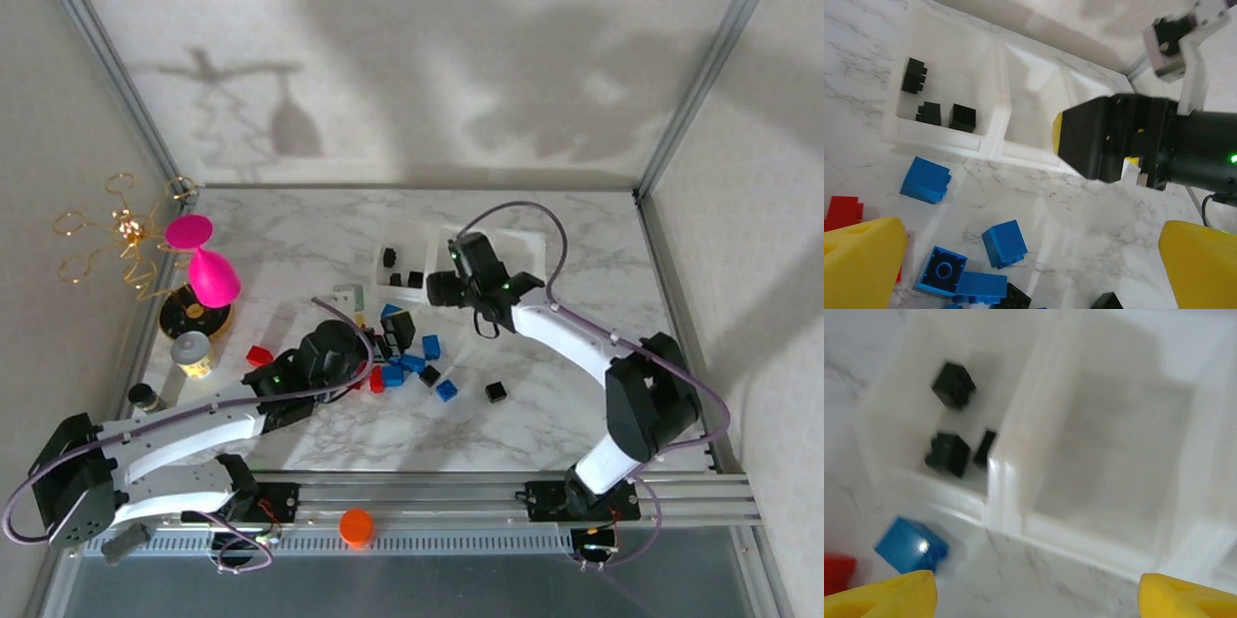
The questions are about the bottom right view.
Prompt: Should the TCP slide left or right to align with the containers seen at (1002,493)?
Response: Left

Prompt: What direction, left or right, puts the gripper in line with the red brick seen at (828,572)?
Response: Left

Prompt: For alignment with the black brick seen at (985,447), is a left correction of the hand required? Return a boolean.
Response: True

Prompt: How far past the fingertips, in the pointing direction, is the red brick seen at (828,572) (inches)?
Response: 4 in

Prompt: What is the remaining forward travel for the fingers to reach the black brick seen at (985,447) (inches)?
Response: 6 in

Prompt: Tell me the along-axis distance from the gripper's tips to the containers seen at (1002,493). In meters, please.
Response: 0.09 m

